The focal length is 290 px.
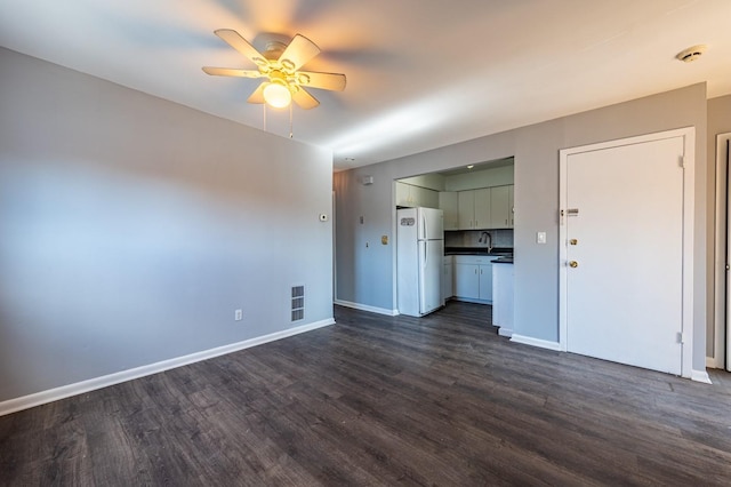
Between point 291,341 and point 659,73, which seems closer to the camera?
point 659,73

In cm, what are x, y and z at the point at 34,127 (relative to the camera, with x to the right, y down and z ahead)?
(-261, -91, 227)

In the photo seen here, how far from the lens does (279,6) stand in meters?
1.71

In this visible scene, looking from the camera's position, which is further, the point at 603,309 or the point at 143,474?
the point at 603,309

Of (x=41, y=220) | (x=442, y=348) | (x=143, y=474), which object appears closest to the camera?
(x=143, y=474)

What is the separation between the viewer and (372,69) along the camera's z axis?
2.33 metres

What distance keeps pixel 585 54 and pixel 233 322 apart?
13.6ft

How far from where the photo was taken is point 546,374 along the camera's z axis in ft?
9.04

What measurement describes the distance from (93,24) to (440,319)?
488 centimetres

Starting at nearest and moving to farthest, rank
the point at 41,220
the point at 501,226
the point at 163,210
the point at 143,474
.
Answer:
the point at 143,474
the point at 41,220
the point at 163,210
the point at 501,226

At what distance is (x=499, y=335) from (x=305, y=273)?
2.80 metres

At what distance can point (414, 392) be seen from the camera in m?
2.44

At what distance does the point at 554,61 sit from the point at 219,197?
11.2 feet

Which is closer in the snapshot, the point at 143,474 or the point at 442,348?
the point at 143,474

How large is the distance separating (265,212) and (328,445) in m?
2.73

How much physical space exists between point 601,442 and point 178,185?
407cm

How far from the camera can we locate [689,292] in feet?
8.73

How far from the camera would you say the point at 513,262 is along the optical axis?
3.86m

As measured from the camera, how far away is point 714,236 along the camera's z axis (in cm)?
282

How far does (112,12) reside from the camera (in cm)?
177

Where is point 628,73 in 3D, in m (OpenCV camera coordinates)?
(2.20, -1.42, 2.40)

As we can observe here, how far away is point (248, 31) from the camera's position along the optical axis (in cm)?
192

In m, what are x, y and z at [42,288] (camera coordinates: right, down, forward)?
(-2.57, 0.36, 2.29)
